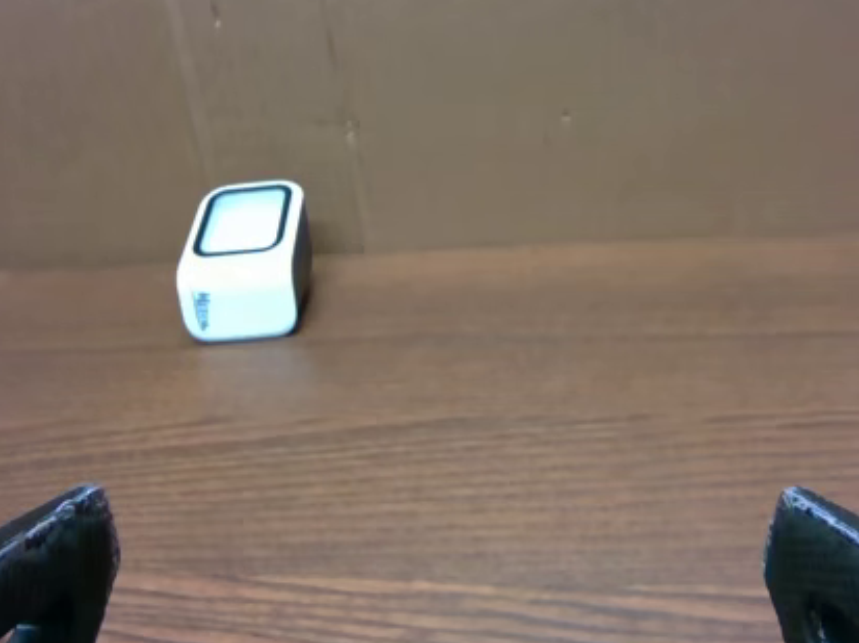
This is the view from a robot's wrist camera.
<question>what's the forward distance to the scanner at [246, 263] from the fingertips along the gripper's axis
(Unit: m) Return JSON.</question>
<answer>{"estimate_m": 0.394}</answer>
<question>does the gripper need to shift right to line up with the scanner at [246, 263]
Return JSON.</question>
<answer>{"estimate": false}</answer>
